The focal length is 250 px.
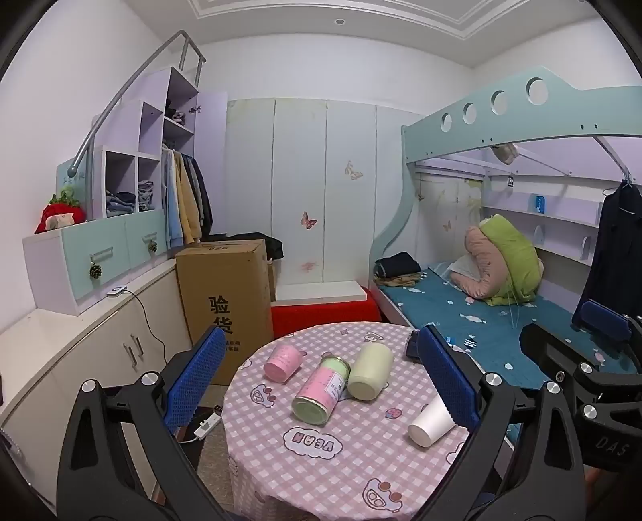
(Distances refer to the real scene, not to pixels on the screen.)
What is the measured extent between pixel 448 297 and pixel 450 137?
1050 millimetres

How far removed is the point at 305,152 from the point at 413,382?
1704mm

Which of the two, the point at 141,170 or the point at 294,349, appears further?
the point at 141,170

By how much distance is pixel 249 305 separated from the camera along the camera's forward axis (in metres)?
1.21

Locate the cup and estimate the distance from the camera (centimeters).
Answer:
[430,421], 29.1 centimeters

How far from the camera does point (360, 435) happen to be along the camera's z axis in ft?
1.10

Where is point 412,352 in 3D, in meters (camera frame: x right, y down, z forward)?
(0.212, 0.222, 0.519)

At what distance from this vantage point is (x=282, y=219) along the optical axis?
6.058 ft

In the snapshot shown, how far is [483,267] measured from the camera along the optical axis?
4.703 feet

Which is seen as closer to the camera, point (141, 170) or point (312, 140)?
point (141, 170)

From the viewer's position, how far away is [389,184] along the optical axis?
6.178 feet

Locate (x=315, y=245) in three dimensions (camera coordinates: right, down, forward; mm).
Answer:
(-45, -93, 1931)

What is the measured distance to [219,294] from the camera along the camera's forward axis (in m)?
1.17

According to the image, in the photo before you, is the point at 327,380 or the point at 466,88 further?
the point at 466,88

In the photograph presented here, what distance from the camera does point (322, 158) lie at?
5.821 feet

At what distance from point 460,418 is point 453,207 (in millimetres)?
2288

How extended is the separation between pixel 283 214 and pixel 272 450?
1678 mm

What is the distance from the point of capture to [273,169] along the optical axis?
174.8 cm
